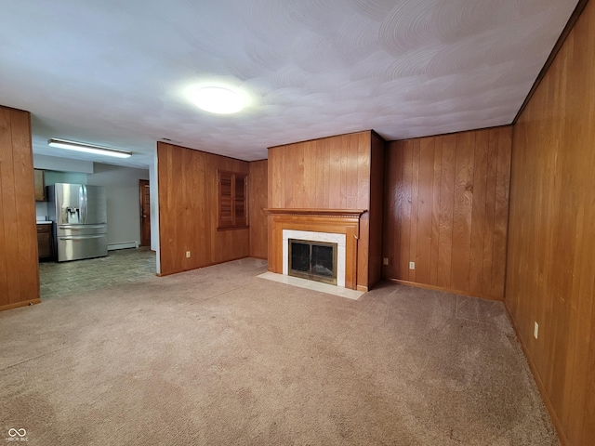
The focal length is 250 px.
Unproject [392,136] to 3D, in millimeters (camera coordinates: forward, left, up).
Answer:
(3672, -1404, 1281)

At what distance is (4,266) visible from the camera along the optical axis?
9.21 feet

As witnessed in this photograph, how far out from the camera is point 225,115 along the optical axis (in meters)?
2.96

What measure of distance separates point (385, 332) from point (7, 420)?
8.73 ft

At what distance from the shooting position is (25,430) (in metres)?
1.32

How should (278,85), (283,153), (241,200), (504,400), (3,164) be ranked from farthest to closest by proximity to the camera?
(241,200)
(283,153)
(3,164)
(278,85)
(504,400)

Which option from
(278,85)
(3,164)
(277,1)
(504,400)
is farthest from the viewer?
(3,164)

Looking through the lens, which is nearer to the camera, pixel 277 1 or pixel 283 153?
pixel 277 1

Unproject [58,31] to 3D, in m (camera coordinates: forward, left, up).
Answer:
(1.51, 1.45, 1.17)

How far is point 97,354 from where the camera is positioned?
6.57 feet

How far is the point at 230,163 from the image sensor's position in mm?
5496

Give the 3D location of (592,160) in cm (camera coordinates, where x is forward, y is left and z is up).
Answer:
(118, -140, 30)

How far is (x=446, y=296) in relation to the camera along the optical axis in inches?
133

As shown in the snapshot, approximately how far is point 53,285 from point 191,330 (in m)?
2.96

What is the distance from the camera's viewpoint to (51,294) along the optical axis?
3381mm

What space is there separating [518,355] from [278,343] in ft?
6.50

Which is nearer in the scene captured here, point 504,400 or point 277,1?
point 277,1

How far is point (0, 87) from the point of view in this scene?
2260 millimetres

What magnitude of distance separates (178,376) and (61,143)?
4.57 m

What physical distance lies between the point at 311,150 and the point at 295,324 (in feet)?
8.78

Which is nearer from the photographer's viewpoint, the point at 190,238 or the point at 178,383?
the point at 178,383

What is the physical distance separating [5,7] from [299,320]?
3007 mm

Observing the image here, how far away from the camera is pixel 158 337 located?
7.43ft
